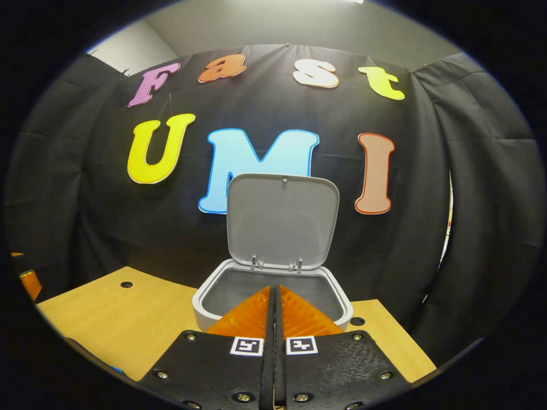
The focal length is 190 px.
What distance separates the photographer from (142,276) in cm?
58.7

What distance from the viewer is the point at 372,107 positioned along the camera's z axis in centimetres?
49.9

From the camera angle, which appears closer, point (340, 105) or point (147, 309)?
point (147, 309)

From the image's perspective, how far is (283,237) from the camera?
32.0cm

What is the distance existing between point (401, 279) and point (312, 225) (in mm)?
556

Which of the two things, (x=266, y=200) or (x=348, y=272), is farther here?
(x=348, y=272)

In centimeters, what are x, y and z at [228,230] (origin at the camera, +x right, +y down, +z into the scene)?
(-8.4, 5.3, 32.5)

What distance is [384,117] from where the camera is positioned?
0.496 meters

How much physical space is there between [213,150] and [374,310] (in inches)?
33.64

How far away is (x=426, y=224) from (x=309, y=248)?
0.515m

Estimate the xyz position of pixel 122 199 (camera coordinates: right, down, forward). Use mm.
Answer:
(-620, -32, 553)

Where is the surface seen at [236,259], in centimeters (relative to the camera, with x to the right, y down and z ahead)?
(-7.1, 11.8, 33.0)

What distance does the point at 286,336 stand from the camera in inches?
2.85

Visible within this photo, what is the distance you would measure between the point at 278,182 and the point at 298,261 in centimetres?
16.9

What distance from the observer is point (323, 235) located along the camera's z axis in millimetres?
313

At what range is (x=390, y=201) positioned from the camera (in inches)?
20.46

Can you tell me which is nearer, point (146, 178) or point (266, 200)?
point (266, 200)

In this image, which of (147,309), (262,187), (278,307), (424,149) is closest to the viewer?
(278,307)

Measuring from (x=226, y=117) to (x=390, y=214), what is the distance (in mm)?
663

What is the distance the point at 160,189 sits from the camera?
1.773 feet

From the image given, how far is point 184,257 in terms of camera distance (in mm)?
561

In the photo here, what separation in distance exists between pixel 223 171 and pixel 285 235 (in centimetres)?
30.6

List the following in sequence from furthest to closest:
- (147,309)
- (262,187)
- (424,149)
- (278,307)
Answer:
(424,149)
(147,309)
(262,187)
(278,307)
